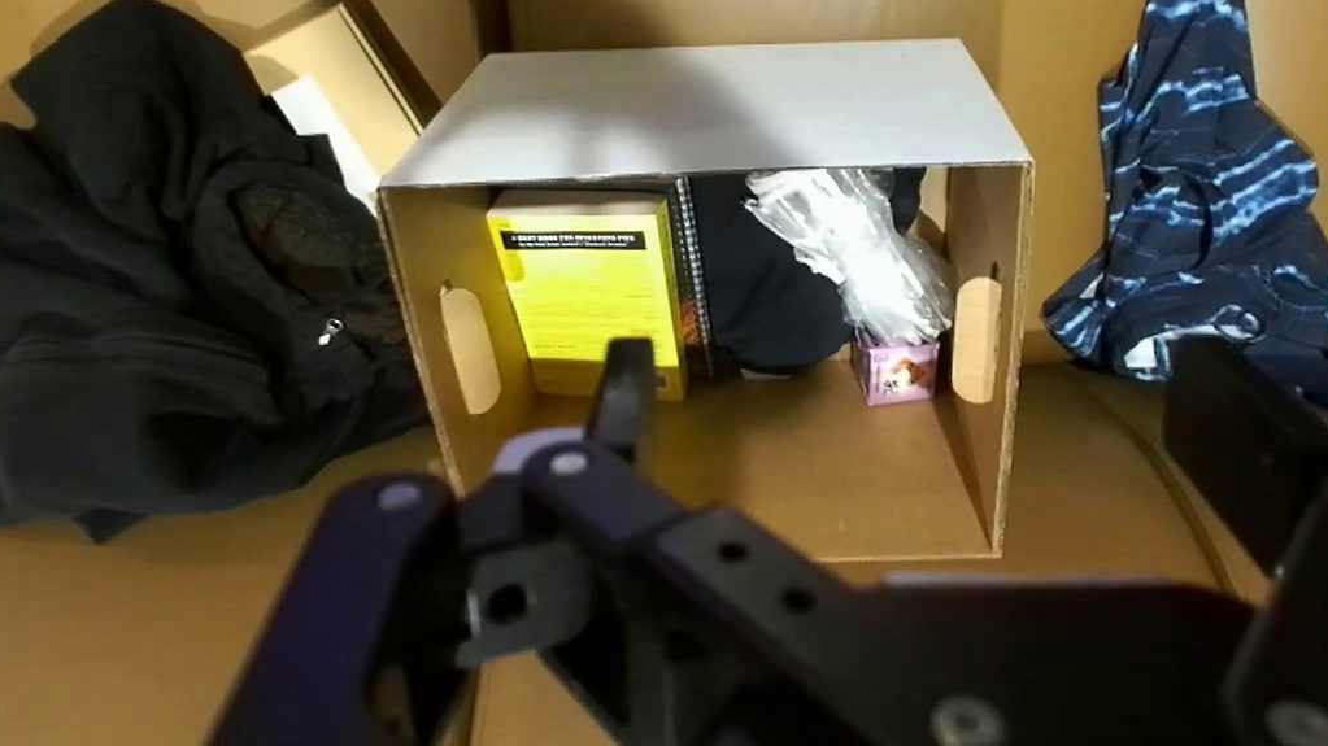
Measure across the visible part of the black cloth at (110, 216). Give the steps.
Physical size ≈ 36.5 cm
Edges: (61, 36), (192, 513)
Size in the image = √((192 − 61)² + (513 − 36)²) = 495 px
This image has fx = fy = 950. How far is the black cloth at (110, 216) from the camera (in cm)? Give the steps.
Distance from the camera = focal length × physical size ÷ size in the image = 950 × 36.5 ÷ 495 = 70.1 cm
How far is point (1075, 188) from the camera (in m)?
0.876
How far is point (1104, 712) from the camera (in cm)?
8.1
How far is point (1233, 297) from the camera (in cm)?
87.2
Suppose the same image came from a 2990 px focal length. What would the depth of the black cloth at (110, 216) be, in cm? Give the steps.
Distance from the camera = focal length × physical size ÷ size in the image = 2990 × 36.5 ÷ 495 = 220.5 cm
